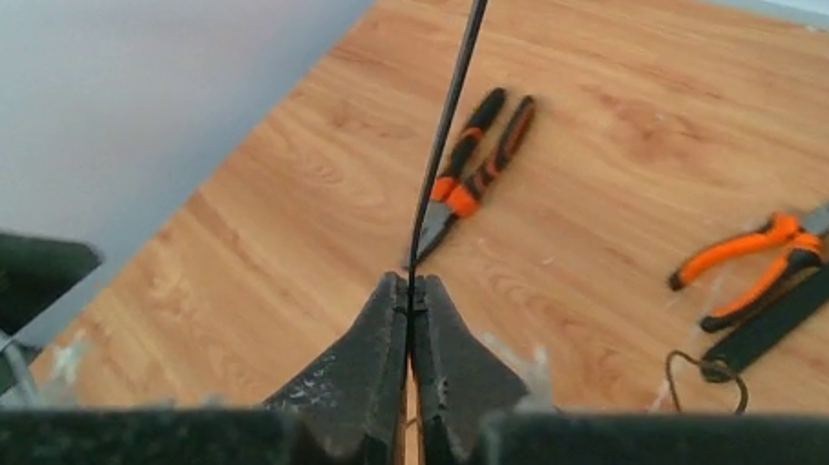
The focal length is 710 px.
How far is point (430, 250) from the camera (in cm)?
62.4
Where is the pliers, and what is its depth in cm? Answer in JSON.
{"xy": [797, 232], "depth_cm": 48.0}
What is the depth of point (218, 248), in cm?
75.2
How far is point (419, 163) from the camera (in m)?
0.696
